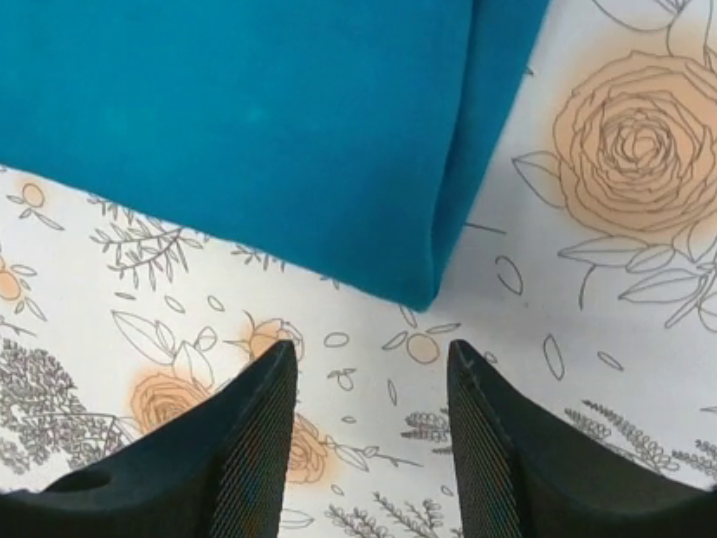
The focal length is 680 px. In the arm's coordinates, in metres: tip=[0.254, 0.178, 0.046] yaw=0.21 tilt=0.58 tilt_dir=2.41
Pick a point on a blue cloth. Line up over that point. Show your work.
Blue cloth: at (262, 47)
Going straight down, the gripper lands at: (409, 303)
Gap right in the image ≈ -0.028 m
Gap up in the image ≈ 0.063 m
Image right, in the arm's axes = (cos(yaw), sin(yaw)) = (cos(0.21), sin(0.21)) = (0.978, 0.208)
Image up, in the arm's axes = (-sin(yaw), cos(yaw)) = (-0.208, 0.978)
Move = gap right × image right + gap up × image up = -0.028 × (0.978, 0.208) + 0.063 × (-0.208, 0.978) = (-0.040, 0.056) m
Goal = tip + move = (0.254, 0.178) + (-0.040, 0.056) = (0.214, 0.234) m
Distance to move = √((-0.040)² + 0.056²) = 0.069 m
Lined up to begin with (within 0.02 m)? 0.069 ≥ 0.02, so no
